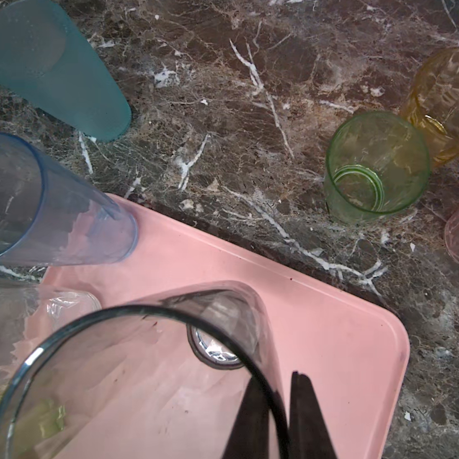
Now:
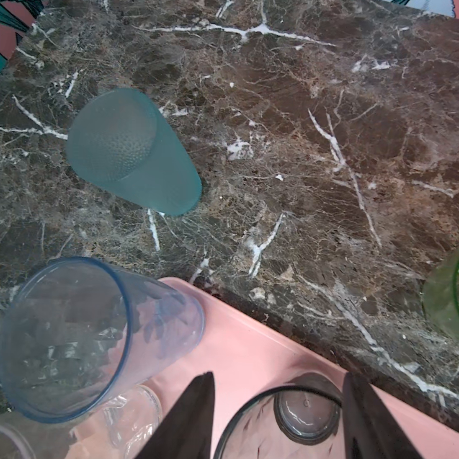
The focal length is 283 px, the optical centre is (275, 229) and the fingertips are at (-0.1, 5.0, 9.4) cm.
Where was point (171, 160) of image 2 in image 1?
[90, 71]
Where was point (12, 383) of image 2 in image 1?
out of view
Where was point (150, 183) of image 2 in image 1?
[72, 94]
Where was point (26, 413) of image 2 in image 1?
out of view
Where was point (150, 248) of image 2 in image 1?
[84, 172]
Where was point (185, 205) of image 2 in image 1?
[115, 130]
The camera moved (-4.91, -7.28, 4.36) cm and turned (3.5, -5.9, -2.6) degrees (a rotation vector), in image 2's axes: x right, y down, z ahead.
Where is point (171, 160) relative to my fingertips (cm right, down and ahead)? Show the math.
Same point in image 1: (90, 71)
Lens distortion: small, but non-square pixels can throw off triangulation
Depth by eye ~ 24.2 cm
Right of the camera ~ -9.0 cm
Down from the camera ~ -5.5 cm
Offset = (right, down, depth) - fingertips = (-9.0, -5.5, 24.2) - (-0.1, 5.0, 9.4) = (-8.9, -10.5, 14.8) cm
Between the fingers? no
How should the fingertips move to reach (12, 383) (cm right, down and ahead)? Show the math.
Same point in image 1: out of view, so can't triangulate
Depth by eye ~ 15.9 cm
Right of the camera ~ -14.9 cm
Down from the camera ~ 8.1 cm
Offset = (right, down, depth) - fingertips = (-14.9, 8.1, 15.9) - (-0.1, 5.0, 9.4) = (-14.8, 3.1, 6.5) cm
Between the fingers? no
